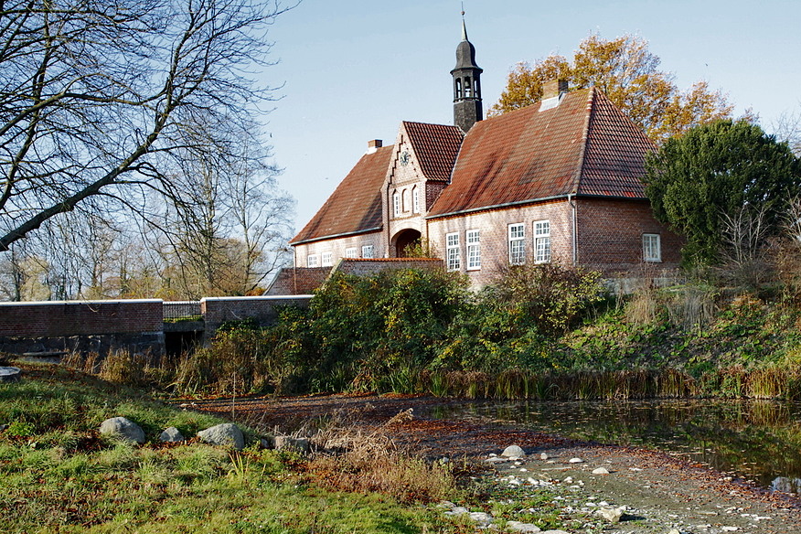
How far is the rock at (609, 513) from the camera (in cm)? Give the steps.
Edges: (596, 512), (625, 510)
True size ≈ 28.7 cm
Apparent size = sqrt((625 - 596)^2 + (512 - 510)^2) = 29 px
Focal length ≈ 780 px
Depth = focal length * true size / apparent size = 780 * 28.7 / 29 = 771.9 cm
